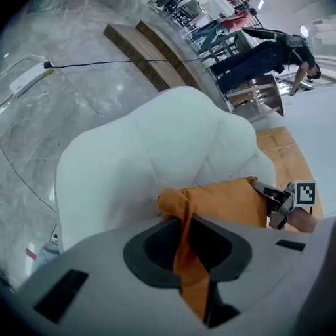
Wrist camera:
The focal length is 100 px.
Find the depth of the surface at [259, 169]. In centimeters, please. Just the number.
31.7
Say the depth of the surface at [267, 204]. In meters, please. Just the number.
0.197
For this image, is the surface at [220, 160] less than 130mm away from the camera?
No.
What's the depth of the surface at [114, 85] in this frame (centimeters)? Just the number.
43.2
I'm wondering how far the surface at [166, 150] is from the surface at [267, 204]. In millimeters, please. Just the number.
329
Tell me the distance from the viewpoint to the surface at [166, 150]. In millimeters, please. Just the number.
174
